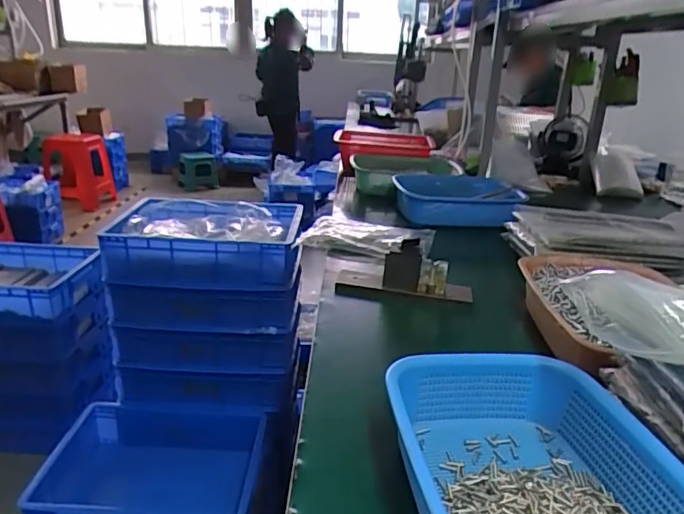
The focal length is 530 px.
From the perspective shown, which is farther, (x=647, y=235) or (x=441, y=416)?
(x=647, y=235)

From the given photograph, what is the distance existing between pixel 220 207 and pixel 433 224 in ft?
1.771

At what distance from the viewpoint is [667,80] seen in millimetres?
1393

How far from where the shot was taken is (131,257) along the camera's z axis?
1117mm

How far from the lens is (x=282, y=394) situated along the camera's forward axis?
4.009 ft

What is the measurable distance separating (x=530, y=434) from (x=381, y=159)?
109.4 cm

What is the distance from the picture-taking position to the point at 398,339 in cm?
70.6

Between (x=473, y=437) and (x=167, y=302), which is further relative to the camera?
(x=167, y=302)

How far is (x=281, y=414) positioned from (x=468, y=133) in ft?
3.430

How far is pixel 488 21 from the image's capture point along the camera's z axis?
129.6cm

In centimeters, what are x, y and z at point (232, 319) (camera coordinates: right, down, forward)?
(-23.5, 13.5, 113.9)

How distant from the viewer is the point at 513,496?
0.426 metres

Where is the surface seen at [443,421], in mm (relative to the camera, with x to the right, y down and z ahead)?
(102, 166, 535)

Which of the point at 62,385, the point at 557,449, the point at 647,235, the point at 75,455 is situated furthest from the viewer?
the point at 62,385

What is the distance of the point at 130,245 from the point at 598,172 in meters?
1.213

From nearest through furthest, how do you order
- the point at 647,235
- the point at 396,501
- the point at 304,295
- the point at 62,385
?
the point at 396,501, the point at 647,235, the point at 62,385, the point at 304,295

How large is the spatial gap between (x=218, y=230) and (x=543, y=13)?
84.2 cm

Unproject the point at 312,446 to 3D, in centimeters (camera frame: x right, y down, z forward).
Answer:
(-2.8, 17.9, 50.1)

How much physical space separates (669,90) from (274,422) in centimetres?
134.1

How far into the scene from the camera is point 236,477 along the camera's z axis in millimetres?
1216

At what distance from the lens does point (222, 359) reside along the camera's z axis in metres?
1.194

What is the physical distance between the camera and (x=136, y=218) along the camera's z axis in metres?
1.236

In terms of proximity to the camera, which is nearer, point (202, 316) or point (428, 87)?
point (202, 316)
